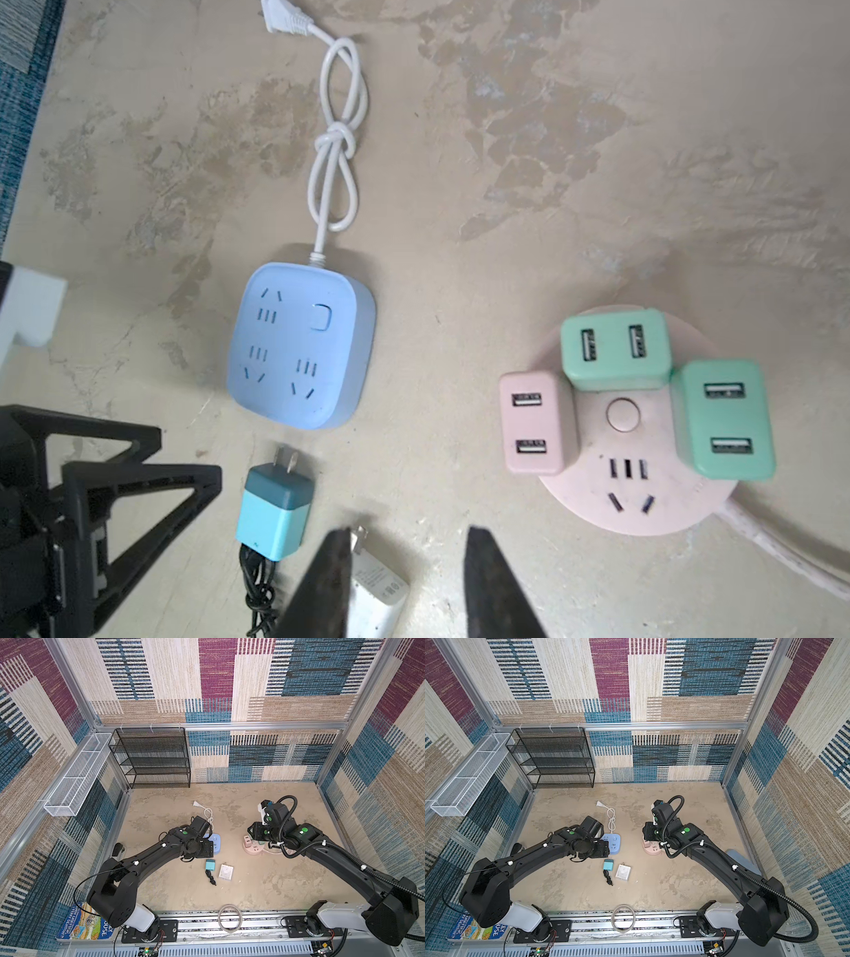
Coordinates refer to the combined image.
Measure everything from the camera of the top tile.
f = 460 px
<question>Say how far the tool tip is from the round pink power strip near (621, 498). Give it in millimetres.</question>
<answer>163 mm</answer>
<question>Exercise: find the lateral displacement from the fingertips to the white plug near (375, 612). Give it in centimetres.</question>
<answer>left by 1.9 cm</answer>
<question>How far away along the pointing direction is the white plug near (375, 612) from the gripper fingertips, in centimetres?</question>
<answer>9.6 cm</answer>
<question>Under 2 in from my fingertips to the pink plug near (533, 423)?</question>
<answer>no</answer>
